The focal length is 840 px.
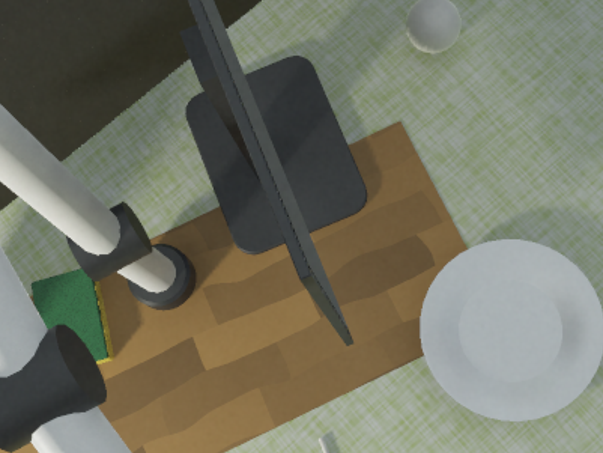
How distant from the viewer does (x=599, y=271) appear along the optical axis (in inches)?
37.02

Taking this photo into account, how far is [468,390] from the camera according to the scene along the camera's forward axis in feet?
2.990

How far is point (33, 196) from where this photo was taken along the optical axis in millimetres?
697

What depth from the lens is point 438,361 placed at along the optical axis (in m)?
0.922

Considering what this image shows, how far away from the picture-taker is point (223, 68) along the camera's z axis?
1.936 feet

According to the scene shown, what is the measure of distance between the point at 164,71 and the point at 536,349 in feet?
2.998

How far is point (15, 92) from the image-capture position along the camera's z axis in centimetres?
133.5

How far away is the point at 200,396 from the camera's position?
96.8 cm

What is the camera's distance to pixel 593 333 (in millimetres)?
906

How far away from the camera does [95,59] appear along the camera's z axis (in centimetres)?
140.0

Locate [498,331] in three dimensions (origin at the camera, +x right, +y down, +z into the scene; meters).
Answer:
(0.223, 0.119, 0.934)

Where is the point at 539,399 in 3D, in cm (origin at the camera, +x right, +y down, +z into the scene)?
(26.1, 19.0, 89.8)

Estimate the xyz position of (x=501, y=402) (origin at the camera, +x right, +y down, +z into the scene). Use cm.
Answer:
(22.0, 19.4, 90.3)
